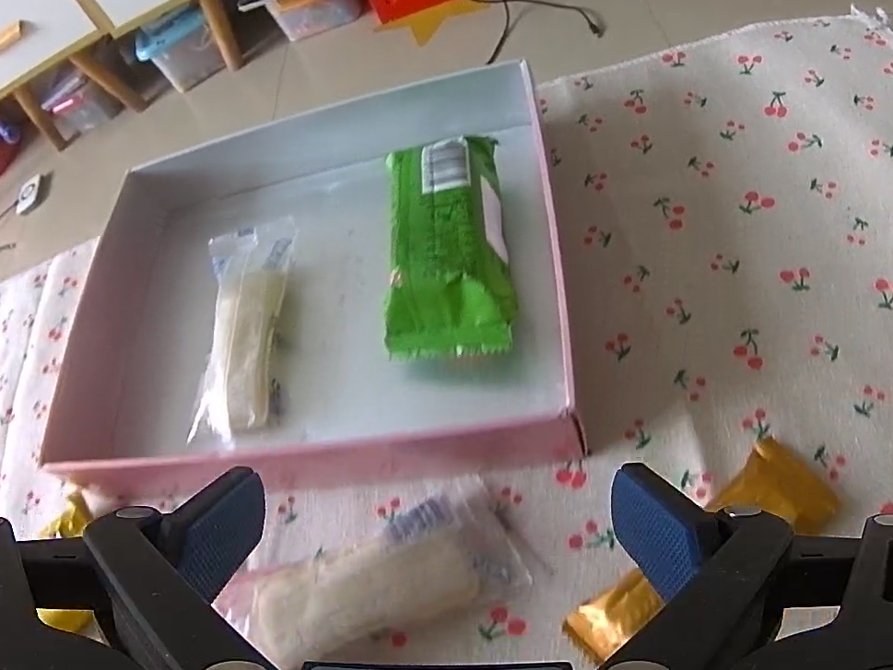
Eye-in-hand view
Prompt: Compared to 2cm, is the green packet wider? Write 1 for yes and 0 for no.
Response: 1

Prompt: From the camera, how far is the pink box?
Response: I'd say 29.7cm.

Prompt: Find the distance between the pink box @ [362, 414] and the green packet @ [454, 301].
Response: Looks like 6.7cm.

